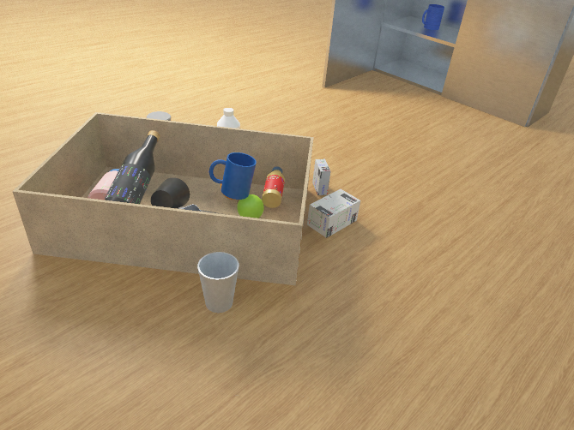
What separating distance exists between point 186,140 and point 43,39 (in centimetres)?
142.9

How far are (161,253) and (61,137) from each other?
0.734 m

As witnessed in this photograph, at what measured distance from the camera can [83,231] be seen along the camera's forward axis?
1.029 meters

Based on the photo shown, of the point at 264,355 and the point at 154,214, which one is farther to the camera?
the point at 154,214

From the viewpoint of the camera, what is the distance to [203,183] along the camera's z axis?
53.65 inches

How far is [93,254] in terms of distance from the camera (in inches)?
41.99

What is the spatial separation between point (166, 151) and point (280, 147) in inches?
12.84

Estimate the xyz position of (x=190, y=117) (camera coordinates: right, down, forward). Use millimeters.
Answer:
(-345, -350, 1710)

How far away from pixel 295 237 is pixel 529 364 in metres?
0.530

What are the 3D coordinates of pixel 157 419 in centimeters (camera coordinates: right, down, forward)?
(-21.5, 33.9, 78.5)

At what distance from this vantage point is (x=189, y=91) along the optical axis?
190.3cm

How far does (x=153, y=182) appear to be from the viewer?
134.8 cm

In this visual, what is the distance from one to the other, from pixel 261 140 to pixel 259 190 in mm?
145

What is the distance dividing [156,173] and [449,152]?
38.74 inches

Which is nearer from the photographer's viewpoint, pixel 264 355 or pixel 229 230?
pixel 264 355

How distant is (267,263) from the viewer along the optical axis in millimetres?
1029

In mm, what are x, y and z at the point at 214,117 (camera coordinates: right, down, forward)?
(-261, -353, 1724)

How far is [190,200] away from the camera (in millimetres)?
1290

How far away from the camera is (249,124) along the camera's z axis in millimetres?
1700

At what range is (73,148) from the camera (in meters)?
1.195
